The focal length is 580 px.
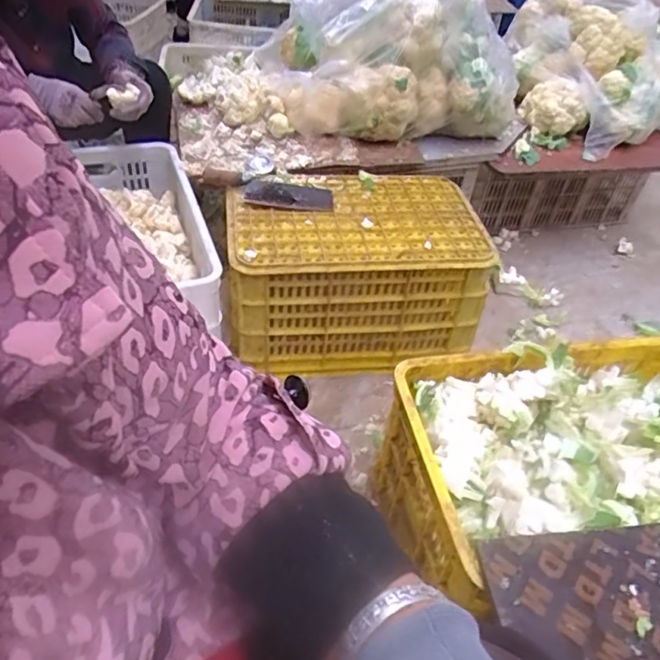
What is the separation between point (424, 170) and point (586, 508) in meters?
0.921

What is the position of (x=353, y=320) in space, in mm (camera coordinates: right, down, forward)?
(47, -19, 1138)

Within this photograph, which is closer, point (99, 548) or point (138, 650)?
point (99, 548)

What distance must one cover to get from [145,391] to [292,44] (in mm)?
1515

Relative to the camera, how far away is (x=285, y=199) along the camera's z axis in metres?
1.200

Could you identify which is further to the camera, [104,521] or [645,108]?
[645,108]

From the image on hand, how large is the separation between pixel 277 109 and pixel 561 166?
0.776 m

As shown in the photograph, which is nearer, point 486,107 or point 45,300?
point 45,300

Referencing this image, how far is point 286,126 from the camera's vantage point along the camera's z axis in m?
1.387

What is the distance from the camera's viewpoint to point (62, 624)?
223mm

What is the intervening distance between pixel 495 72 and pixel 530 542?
3.624 feet

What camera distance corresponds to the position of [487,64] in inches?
52.89

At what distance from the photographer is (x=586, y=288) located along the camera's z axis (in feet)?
5.024

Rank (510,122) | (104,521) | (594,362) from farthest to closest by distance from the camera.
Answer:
1. (510,122)
2. (594,362)
3. (104,521)

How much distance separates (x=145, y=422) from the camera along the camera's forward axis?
0.288 metres

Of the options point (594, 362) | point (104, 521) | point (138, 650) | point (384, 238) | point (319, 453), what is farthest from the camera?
point (384, 238)

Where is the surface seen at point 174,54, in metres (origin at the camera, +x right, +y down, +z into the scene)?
(-0.528, -0.937, 1.962)

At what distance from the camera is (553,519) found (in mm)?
771

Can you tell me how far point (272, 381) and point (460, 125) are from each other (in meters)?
1.231

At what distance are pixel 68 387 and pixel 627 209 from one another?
1.913 m

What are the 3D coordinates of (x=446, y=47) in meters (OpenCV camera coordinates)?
(0.270, -0.652, 1.332)

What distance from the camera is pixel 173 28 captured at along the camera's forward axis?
7.895 ft

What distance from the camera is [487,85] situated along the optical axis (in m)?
1.366
